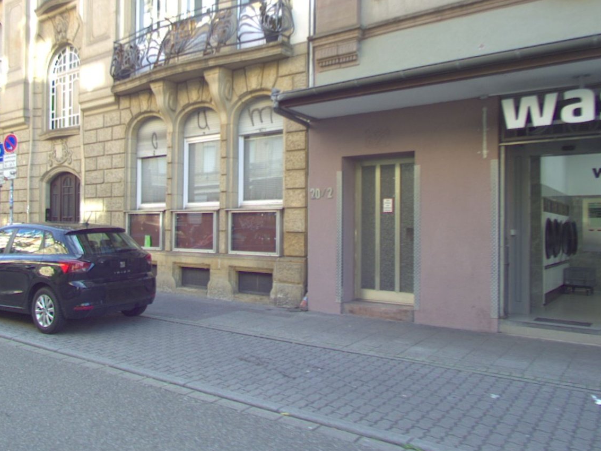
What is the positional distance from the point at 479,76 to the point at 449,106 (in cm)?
104

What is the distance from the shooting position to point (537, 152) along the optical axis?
7.70 metres

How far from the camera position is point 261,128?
9.61 meters

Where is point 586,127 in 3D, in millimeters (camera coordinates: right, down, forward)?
(3470, -1189, 7221)

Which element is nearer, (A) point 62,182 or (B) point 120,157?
(B) point 120,157

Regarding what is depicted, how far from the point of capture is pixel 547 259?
343 inches

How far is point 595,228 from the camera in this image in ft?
36.5

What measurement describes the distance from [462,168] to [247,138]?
4.00 m

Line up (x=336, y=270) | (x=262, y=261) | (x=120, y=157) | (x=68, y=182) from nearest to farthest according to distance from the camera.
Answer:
1. (x=336, y=270)
2. (x=262, y=261)
3. (x=120, y=157)
4. (x=68, y=182)

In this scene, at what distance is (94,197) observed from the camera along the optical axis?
11570 millimetres

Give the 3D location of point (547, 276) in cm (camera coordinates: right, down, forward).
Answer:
(361, 74, 868)

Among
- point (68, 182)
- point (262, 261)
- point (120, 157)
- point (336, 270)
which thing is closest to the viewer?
point (336, 270)

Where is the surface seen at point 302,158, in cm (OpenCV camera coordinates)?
(1, -108, 884)

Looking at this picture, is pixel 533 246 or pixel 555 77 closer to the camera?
pixel 555 77

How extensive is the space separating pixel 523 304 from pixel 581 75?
9.68ft

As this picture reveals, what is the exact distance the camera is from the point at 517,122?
667 cm

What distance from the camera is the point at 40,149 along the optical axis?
12959mm

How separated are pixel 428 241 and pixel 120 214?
6.61 meters

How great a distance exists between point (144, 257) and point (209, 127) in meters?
3.80

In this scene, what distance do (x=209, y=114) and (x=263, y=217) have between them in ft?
8.00

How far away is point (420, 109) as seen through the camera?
25.4 ft

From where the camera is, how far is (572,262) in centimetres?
1138

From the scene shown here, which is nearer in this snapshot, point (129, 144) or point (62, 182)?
point (129, 144)
